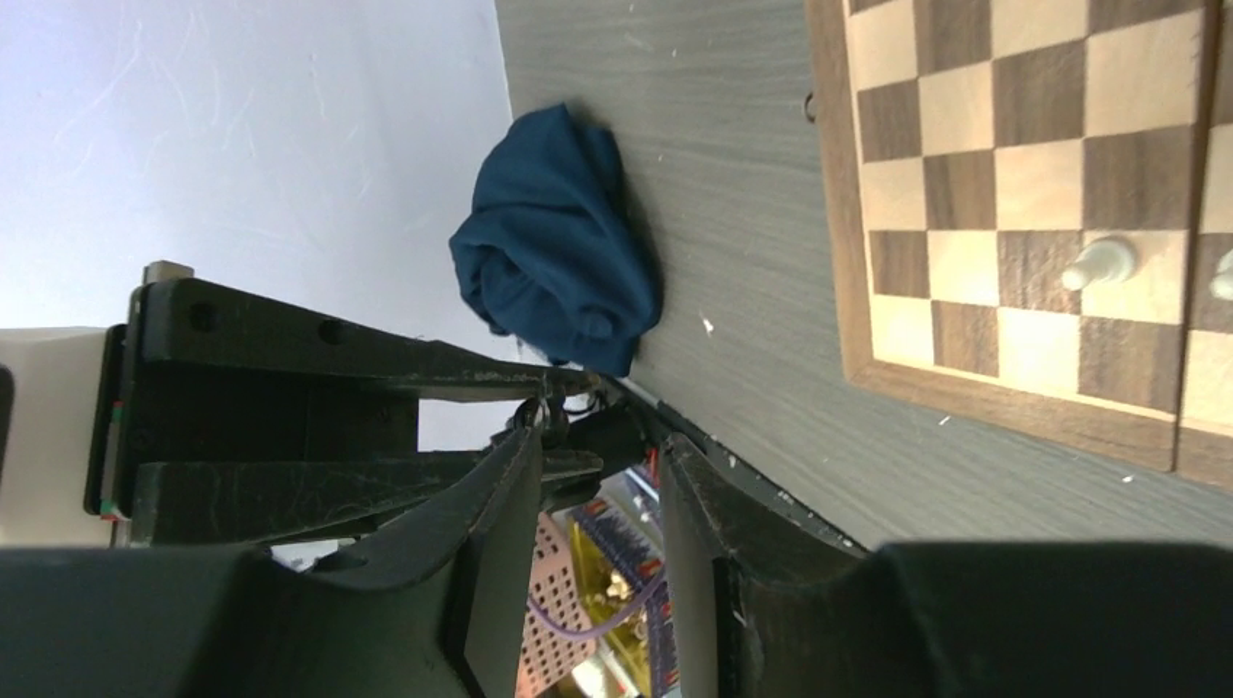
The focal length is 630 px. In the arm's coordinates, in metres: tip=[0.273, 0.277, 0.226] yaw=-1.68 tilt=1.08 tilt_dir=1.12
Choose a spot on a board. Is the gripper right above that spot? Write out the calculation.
Board: at (1025, 101)
Going straight down, the gripper lands at: (1044, 267)
Offset right in the image: about -0.025 m
Offset up in the image: about 0.054 m
Image right, in the arm's axes = (cos(yaw), sin(yaw)) = (cos(-1.68), sin(-1.68)) = (-0.109, -0.994)
Image up, in the arm's axes = (-sin(yaw), cos(yaw)) = (0.994, -0.109)
Move = offset right * image right + offset up * image up = -0.025 * (-0.109, -0.994) + 0.054 * (0.994, -0.109) = (0.056, 0.019) m
Goal = tip + move = (0.273, 0.277) + (0.056, 0.019) = (0.329, 0.296) m
Distance to move = sqrt(0.056^2 + 0.019^2) = 0.059 m
Lined up (within 0.02 m)? 0.059 >= 0.02, so no
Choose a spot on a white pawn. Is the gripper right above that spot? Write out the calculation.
White pawn: at (1107, 262)
Going straight down, the gripper lands at: (1044, 267)
Offset right in the image: about 0.020 m
Offset up in the image: about 0.011 m
Image right, in the arm's axes = (cos(yaw), sin(yaw)) = (cos(-1.68), sin(-1.68)) = (-0.109, -0.994)
Image up, in the arm's axes = (-sin(yaw), cos(yaw)) = (0.994, -0.109)
Move = offset right * image right + offset up * image up = 0.020 * (-0.109, -0.994) + 0.011 * (0.994, -0.109) = (0.009, -0.021) m
Goal = tip + move = (0.273, 0.277) + (0.009, -0.021) = (0.282, 0.256) m
Distance to move = sqrt(0.009^2 + (-0.021)^2) = 0.023 m
Lined up (within 0.02 m)? 0.023 >= 0.02, so no
